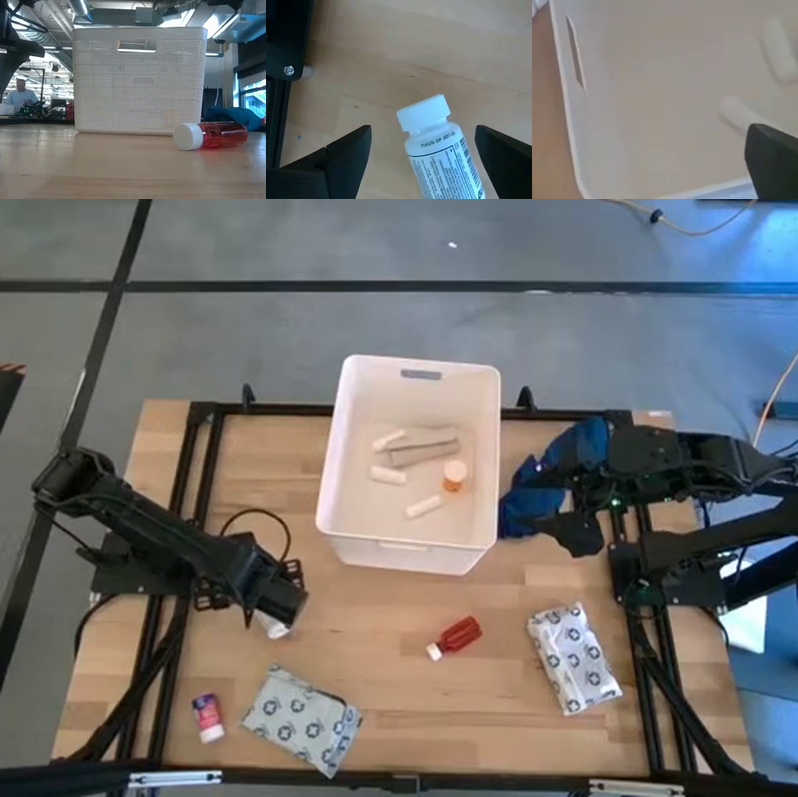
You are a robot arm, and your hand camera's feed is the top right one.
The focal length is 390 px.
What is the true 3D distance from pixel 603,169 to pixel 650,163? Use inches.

Around 5.4 in

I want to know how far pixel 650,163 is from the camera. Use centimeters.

Around 43.7 cm

